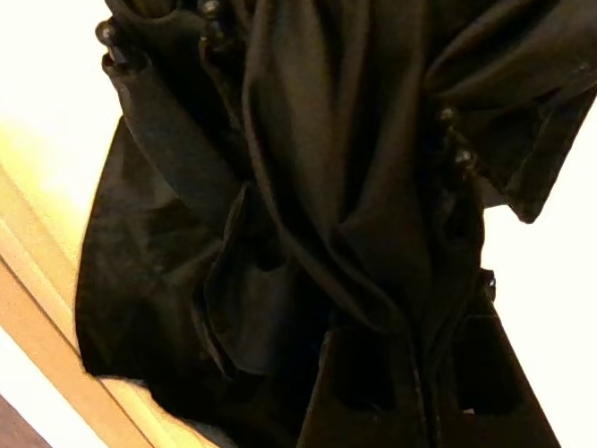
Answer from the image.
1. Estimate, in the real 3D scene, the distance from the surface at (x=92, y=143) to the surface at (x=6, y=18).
~2.8 in
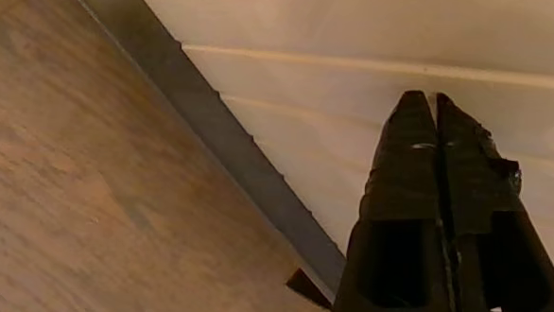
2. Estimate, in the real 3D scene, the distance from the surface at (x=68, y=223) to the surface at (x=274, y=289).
~8.4 in
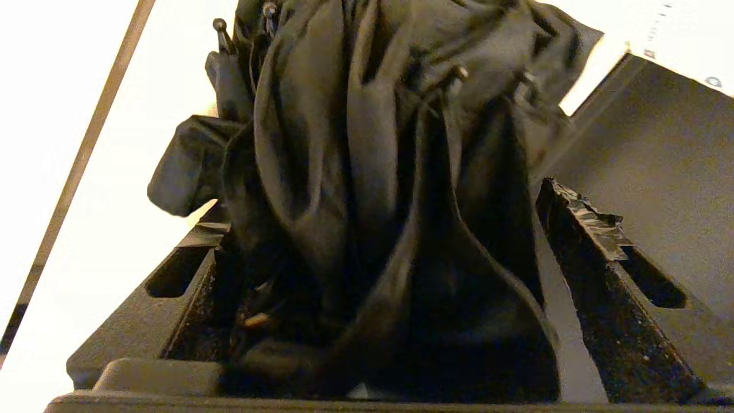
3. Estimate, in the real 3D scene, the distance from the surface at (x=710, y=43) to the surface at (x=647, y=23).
~1.3 in
